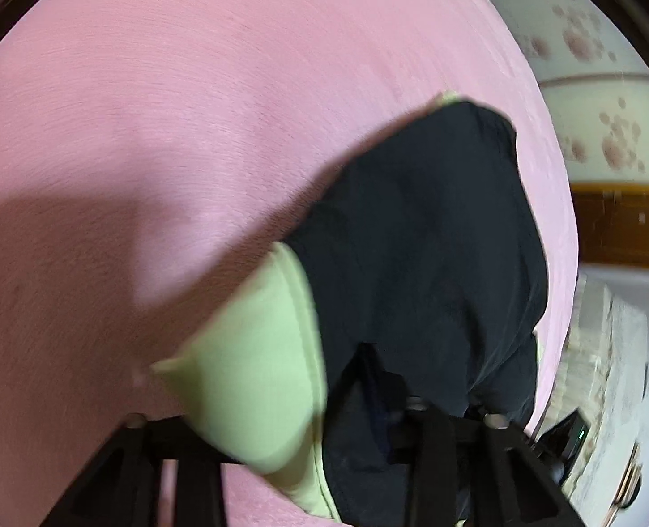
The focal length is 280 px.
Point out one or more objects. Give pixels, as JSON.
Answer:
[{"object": "pink sheet", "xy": [134, 135]}]

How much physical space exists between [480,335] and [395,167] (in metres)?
0.127

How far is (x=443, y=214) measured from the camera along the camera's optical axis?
15.5 centimetres

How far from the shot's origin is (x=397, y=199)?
0.142m

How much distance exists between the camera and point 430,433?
0.061 m

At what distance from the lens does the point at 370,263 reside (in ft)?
0.419

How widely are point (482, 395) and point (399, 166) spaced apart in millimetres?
208

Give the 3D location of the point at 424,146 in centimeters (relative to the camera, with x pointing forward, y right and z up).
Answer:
(15.7, 6.3, 7.4)

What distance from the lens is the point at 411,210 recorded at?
0.479ft

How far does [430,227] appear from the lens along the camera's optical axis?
0.150m

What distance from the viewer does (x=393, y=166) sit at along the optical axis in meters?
0.143

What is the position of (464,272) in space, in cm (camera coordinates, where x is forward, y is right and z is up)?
(16.1, 8.8, -0.4)

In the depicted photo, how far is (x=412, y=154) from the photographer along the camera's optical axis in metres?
0.151
